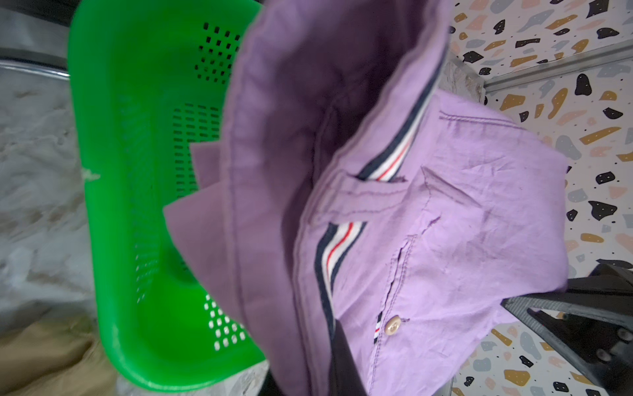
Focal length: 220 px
what is distance of the cloth at (445, 223) to the camera
[metres] A rough figure will do. Return JSON. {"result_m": 0.17}
Could you check which is nearer to the camera, the spot at (572, 244) or the spot at (102, 135)? Return JSON. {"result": "spot at (102, 135)"}
What's the distance to the spot at (202, 99) from the camera position, in metres? A rough figure will do. Return JSON. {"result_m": 0.23}
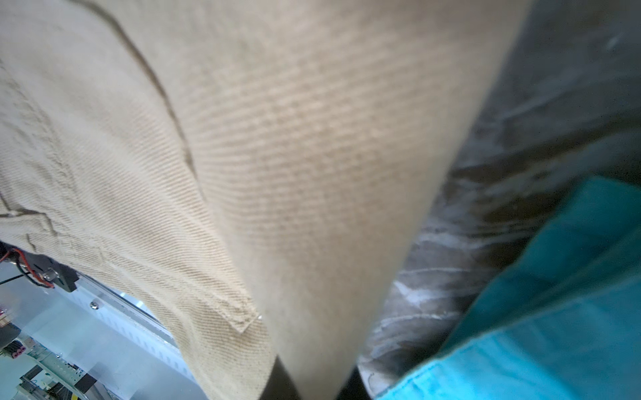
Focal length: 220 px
what is distance of the spot at (78, 207) to the camera
[metres] A rough figure will do. Return JSON. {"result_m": 0.14}
Could you check which is nearer to the camera, the spot at (65, 173) or the turquoise striped pants at (555, 311)? Return JSON. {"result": "turquoise striped pants at (555, 311)"}
What's the distance to the spot at (91, 304) from the camera position, in metres? A rough figure will do. Return JSON. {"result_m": 0.25}
